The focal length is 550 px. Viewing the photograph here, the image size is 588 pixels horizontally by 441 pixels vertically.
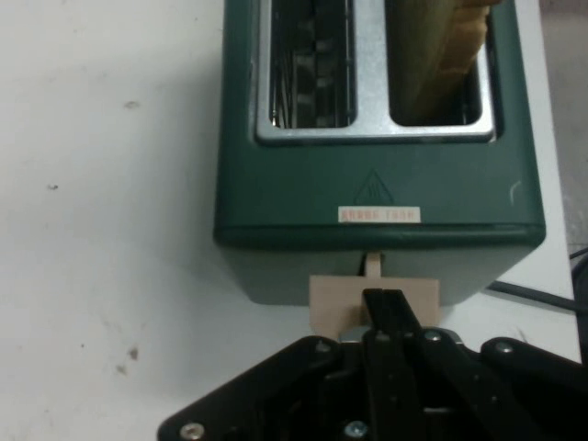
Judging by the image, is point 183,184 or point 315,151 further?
point 183,184

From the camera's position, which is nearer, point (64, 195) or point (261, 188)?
point (261, 188)

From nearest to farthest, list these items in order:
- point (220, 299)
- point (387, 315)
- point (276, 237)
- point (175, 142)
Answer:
point (387, 315) → point (276, 237) → point (220, 299) → point (175, 142)

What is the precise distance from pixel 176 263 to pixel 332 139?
0.620 ft

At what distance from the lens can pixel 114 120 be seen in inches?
16.05

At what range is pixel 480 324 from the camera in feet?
1.139

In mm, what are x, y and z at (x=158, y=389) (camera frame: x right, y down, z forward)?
(-84, 105, 346)

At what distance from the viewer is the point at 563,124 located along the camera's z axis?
1.136 m

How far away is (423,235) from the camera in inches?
8.21

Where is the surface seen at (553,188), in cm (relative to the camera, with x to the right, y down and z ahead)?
(17.2, -2.1, 37.2)

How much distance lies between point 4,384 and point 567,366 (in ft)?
1.116

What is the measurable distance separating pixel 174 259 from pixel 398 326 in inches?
9.83

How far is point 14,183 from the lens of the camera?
1.302 feet

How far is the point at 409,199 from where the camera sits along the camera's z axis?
0.690 feet

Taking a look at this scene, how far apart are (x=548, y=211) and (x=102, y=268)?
0.976ft

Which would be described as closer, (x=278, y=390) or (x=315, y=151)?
(x=278, y=390)

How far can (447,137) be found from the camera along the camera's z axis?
0.217 metres

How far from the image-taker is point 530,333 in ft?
1.128

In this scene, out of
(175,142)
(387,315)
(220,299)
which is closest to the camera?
(387,315)

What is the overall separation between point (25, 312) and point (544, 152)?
1.184ft

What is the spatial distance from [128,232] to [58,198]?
0.189 feet

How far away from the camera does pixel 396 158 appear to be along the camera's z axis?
0.216 metres

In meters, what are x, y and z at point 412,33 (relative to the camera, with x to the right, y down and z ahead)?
(0.054, -0.085, 0.255)
